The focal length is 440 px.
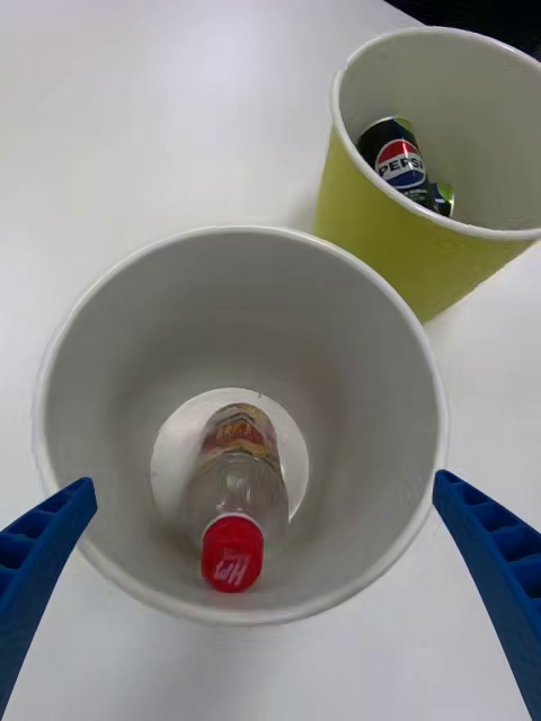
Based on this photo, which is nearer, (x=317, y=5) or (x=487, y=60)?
(x=487, y=60)

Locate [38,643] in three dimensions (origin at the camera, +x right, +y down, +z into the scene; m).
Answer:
(-0.190, 0.232, 0.362)

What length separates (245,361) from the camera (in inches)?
15.19

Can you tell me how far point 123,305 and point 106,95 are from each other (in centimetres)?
45.7

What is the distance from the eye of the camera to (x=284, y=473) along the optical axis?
1.318ft

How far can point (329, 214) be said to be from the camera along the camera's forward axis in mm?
383

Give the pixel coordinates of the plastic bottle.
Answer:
(236,501)

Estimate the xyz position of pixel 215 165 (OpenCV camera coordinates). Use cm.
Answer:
(-6.5, -24.4, 54.4)

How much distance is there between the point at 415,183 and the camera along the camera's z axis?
39.0 centimetres

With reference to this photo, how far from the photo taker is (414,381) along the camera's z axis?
0.256m

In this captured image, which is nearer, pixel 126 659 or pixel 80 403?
pixel 80 403

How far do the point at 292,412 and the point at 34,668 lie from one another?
29.8 centimetres

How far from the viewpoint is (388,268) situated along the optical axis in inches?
14.05

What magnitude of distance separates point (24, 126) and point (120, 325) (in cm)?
42.9

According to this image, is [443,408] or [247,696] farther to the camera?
[247,696]

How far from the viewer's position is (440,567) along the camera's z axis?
41.7cm

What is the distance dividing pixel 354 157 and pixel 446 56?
6.67 inches

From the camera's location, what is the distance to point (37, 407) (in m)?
0.206
